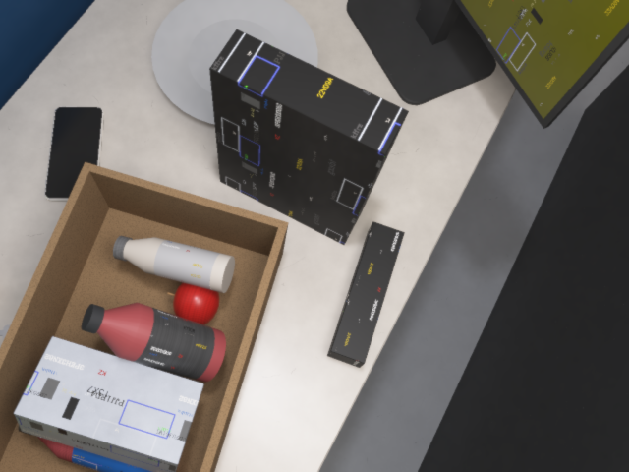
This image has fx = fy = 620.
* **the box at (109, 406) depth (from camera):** 65 centimetres.
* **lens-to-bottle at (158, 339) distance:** 66 centimetres.
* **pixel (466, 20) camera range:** 101 centimetres.
